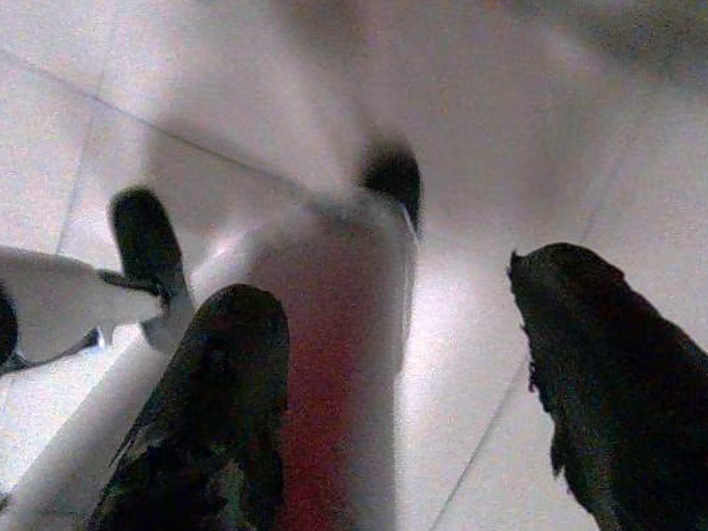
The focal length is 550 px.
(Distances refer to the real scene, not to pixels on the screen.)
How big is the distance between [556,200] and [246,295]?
0.495 metres

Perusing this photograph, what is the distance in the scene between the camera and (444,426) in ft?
2.013

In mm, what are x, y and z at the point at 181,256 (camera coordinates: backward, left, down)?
(-603, 190, -10)

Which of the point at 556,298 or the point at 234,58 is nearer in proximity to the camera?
the point at 556,298

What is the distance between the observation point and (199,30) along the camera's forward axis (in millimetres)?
543

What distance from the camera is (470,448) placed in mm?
616

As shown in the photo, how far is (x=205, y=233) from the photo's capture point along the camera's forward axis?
59.6cm

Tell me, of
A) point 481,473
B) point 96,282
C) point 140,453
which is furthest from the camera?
point 481,473

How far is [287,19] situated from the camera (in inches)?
20.77

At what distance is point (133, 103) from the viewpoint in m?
0.573

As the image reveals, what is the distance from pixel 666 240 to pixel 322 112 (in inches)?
14.35

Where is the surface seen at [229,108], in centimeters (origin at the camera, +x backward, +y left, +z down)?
(-55.8, 12.7, -16.1)

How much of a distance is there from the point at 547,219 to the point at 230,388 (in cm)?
51.7

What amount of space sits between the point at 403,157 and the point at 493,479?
378 millimetres

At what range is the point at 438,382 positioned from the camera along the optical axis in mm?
601

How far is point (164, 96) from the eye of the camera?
566 mm

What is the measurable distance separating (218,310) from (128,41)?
565mm

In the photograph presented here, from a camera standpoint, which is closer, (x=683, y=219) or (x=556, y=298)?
(x=556, y=298)

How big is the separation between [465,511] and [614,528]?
638mm

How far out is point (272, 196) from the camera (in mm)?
574

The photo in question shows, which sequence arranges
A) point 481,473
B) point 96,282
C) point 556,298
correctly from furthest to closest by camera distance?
1. point 481,473
2. point 96,282
3. point 556,298

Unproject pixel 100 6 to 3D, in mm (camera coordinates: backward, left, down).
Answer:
(-554, 259, -265)

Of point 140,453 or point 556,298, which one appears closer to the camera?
point 140,453
